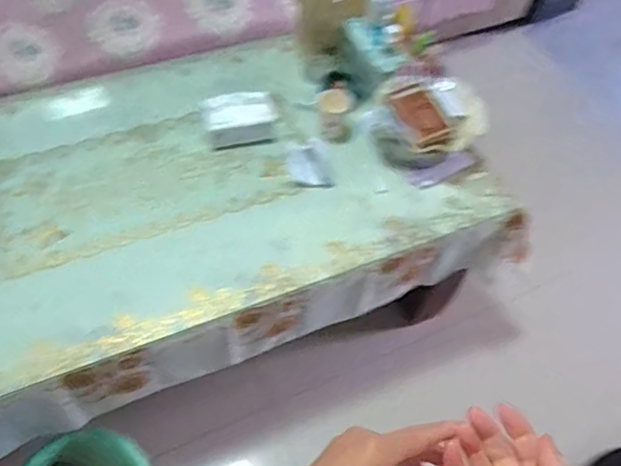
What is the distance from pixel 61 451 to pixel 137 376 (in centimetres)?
23.2

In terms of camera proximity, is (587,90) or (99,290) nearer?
(99,290)

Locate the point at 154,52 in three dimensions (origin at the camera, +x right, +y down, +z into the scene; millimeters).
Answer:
(-461, -533, 1610)

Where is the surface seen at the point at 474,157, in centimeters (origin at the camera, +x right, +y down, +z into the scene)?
(34.5, -16.0, 119.0)

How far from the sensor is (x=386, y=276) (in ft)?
3.57

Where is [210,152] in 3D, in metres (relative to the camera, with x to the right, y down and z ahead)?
(-0.213, -0.171, 1.166)

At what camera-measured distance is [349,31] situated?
49.97 inches

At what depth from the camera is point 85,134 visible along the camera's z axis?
124.1 centimetres

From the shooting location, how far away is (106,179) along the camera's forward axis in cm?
109.2

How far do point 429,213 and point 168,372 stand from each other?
1.929ft

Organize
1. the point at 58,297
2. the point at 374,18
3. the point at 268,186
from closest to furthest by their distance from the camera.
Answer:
the point at 58,297, the point at 268,186, the point at 374,18

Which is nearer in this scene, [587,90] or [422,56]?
[422,56]

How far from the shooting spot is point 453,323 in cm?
145.7

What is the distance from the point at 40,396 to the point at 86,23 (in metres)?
1.17

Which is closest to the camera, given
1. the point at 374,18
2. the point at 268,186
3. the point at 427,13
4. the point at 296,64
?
the point at 268,186

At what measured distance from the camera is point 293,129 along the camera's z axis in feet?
3.92

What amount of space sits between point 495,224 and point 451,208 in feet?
0.31

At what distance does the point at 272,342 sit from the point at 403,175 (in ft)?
1.41

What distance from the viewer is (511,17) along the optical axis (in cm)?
233.1

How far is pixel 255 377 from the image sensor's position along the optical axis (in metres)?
1.29

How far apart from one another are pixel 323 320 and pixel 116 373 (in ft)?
1.35

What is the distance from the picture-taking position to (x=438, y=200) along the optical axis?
44.85 inches

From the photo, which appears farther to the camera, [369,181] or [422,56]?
[422,56]
